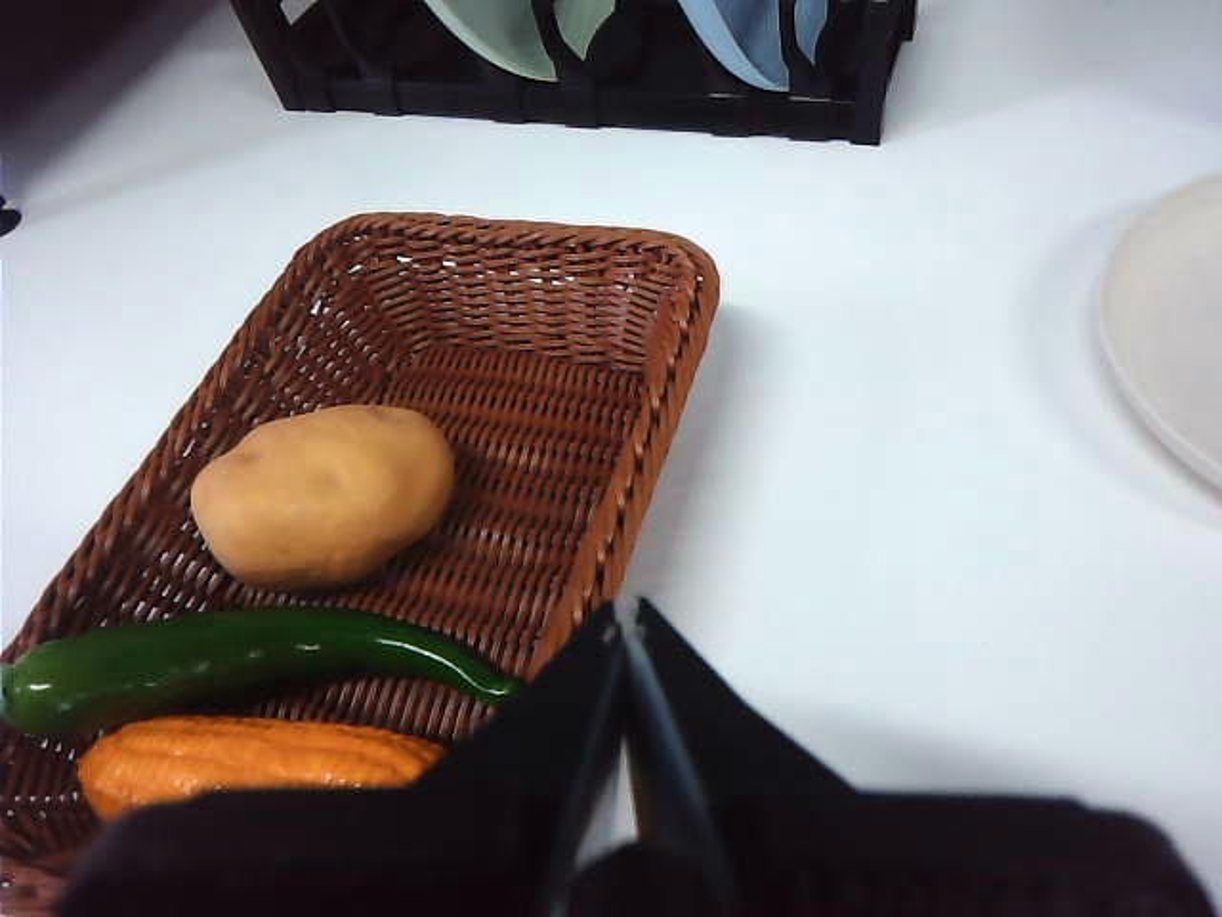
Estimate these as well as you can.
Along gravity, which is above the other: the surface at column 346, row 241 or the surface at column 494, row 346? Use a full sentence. Of the surface at column 346, row 241 and the surface at column 494, row 346, the surface at column 346, row 241 is higher.
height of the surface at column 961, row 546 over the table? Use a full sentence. The surface at column 961, row 546 is 0.0 cm above the table.
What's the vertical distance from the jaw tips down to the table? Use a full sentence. The tool tip's height over the table is 17.4 cm.
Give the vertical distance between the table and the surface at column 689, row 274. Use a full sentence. The surface at column 689, row 274 is 6.7 cm above the table.
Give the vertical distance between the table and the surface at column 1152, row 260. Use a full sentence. Relative to the table, the height of the surface at column 1152, row 260 is 1.8 cm.
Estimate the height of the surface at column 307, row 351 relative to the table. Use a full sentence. Relative to the table, the height of the surface at column 307, row 351 is 4.8 cm.
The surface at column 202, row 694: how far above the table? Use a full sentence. The surface at column 202, row 694 is 5.0 cm above the table.
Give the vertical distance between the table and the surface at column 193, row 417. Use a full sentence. Measured up from the table, the surface at column 193, row 417 is at 7.2 cm.
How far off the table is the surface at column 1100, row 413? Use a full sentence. Measured up from the table, the surface at column 1100, row 413 is at 0.0 cm.
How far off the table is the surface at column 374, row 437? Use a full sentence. Measured up from the table, the surface at column 374, row 437 is at 6.9 cm.
